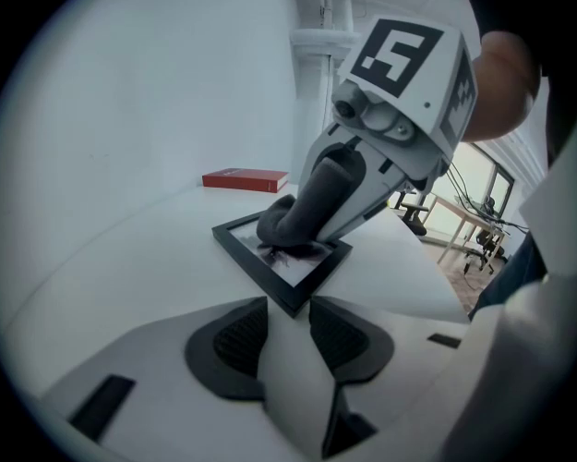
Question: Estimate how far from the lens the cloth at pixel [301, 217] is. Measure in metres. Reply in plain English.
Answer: From the lens, the cloth at pixel [301, 217] is about 0.132 metres away.

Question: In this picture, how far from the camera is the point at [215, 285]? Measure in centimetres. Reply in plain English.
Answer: The range from the camera to the point at [215, 285] is 12.0 centimetres.

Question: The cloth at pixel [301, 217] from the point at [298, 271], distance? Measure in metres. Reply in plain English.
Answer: Measured point to point, the cloth at pixel [301, 217] and the point at [298, 271] are 0.055 metres apart.

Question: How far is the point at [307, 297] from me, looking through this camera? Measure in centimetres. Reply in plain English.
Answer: The distance from the camera to the point at [307, 297] is 11.0 centimetres.

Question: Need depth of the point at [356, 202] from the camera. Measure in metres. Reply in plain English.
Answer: The range from the camera to the point at [356, 202] is 0.109 metres.

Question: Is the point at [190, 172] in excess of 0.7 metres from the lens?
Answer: Nope

